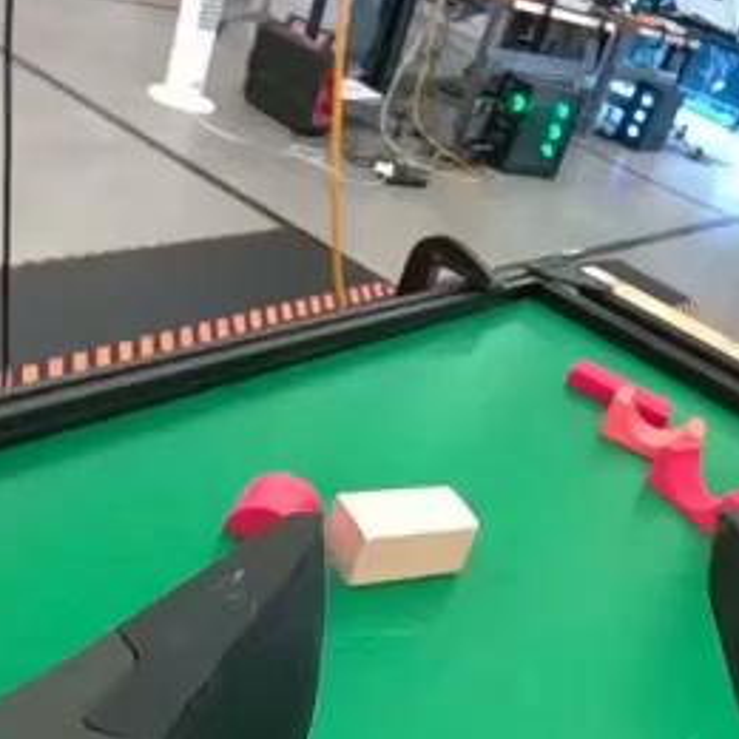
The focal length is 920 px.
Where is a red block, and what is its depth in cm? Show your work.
Pixel: (277, 484)
Edge pixels: (224, 518), (310, 487)
Size in the image = sqrt((310 - 224)**2 + (518 - 487)**2) = 91 px
Actual size ~ 3.9 cm
Distance = focal length * actual size / size in the image = 920 * 3.9 / 91 = 39.4 cm
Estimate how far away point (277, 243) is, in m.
2.953
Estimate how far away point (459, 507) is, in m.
0.417
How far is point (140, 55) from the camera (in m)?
4.391
